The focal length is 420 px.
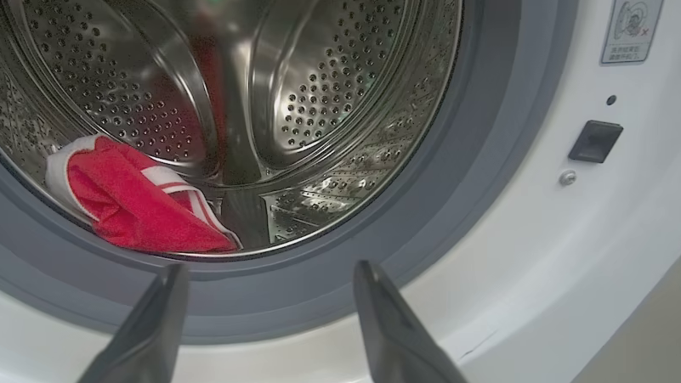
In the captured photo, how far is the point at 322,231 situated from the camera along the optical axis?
0.312 meters

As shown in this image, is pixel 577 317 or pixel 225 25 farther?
pixel 225 25

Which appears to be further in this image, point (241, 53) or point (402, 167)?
point (241, 53)

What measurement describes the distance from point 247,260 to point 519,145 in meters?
0.192

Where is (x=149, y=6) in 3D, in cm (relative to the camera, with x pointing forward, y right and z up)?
(43.0, -20.7, 20.3)

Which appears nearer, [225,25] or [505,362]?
[505,362]

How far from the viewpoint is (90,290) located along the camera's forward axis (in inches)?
9.04

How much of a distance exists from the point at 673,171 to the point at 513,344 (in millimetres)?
140

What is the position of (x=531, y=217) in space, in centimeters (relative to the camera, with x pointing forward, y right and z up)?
(26.2, 10.9, -1.6)

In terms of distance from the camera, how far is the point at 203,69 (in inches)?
19.10

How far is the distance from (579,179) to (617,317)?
0.119 metres

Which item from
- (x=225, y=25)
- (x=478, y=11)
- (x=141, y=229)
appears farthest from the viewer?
(x=225, y=25)

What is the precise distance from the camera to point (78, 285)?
224 mm

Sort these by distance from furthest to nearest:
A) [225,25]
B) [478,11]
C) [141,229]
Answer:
[225,25] > [141,229] > [478,11]

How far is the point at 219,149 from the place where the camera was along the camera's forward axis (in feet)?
1.775

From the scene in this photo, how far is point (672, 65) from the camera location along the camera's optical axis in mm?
222

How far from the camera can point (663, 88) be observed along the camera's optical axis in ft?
0.749

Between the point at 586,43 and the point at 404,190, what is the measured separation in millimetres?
117

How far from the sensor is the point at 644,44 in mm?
215

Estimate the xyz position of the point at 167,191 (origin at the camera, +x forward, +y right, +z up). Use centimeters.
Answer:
(29.1, -12.7, 0.0)

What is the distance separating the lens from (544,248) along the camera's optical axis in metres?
0.276

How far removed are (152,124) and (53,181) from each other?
0.252m
